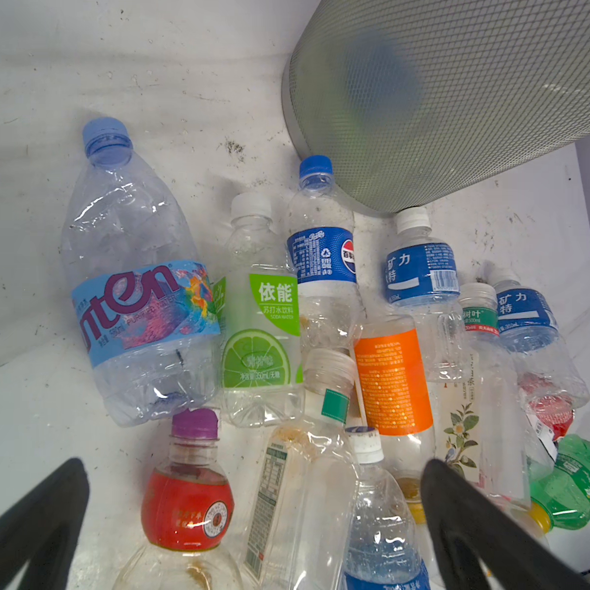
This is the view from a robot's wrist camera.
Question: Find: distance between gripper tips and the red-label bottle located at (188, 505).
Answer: 121 millimetres.

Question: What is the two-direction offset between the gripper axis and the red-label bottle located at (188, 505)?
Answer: Left 38 millimetres, down 100 millimetres.

